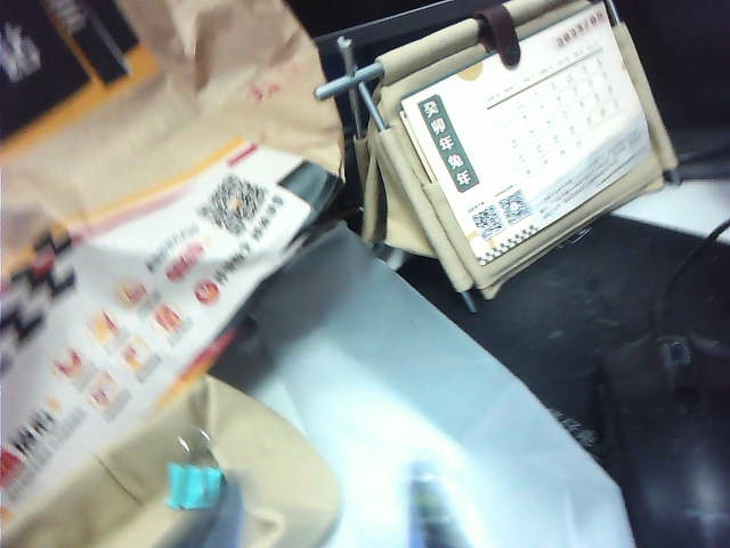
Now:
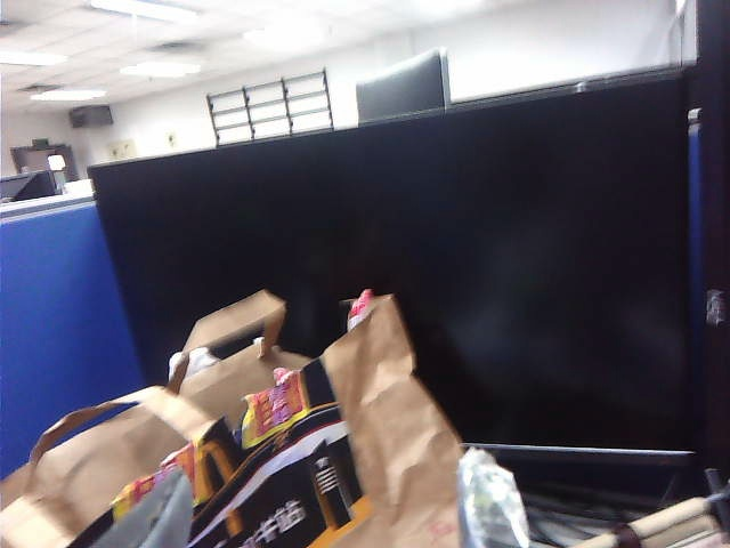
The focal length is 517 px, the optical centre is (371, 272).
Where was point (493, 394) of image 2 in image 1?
out of view
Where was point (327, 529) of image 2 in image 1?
[91, 81]
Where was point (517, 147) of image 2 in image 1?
out of view
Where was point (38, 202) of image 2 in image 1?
out of view
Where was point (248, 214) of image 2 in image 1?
out of view
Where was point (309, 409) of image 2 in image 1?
out of view
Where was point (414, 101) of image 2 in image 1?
out of view
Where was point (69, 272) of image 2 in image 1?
out of view
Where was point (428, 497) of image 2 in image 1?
[242, 53]
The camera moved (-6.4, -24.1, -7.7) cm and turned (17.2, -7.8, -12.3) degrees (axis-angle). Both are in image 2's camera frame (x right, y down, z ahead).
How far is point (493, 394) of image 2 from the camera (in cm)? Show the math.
In image 1: out of view, so can't triangulate
Depth ≈ 55.8 cm
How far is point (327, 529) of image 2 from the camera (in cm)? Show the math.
In image 1: (91, 81)
Lens distortion: small
With the camera's turn undone = (91, 81) rotated by (-17.2, 7.8, 12.3) degrees = (217, 208)
Disparity in y = 208 - 529 = -321 px
Pixels from centre = 208 - 272 = -64 px
Depth = (focal length × move down - pixels from centre × move ahead) / disparity = (517 × (-24.1) - (-64) × (-7.7)) / (-321) = (-12459.7 - 492.8) / (-321) = -12952.5 / (-321) = 40.4 cm
